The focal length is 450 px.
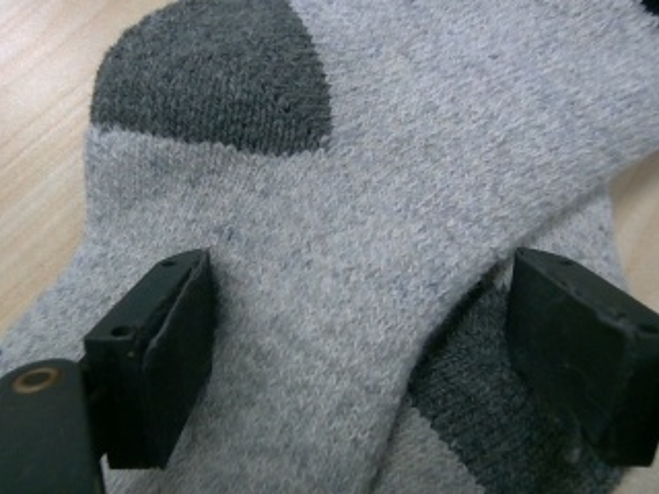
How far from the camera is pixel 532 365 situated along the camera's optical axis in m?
0.08

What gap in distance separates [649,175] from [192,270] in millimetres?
122

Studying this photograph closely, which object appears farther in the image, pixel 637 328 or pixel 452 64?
pixel 452 64

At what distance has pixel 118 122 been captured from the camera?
0.09 metres

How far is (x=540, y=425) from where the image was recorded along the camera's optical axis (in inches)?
3.29

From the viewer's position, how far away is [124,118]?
92 mm

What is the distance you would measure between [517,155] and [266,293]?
5.9 centimetres

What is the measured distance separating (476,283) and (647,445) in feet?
0.12

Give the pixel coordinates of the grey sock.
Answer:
(344, 237)

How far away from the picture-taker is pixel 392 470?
0.273 feet

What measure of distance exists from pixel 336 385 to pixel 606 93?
0.10m

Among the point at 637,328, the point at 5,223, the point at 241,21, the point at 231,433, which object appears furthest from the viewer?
the point at 5,223

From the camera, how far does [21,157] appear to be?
13.4cm

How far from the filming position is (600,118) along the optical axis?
0.346 feet

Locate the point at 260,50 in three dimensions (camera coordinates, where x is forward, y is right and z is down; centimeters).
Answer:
(10.4, -1.6, -4.6)

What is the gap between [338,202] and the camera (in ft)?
0.30

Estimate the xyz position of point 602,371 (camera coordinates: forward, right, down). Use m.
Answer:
(0.064, 0.039, 0.018)

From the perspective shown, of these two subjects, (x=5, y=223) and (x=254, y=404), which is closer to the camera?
(x=254, y=404)
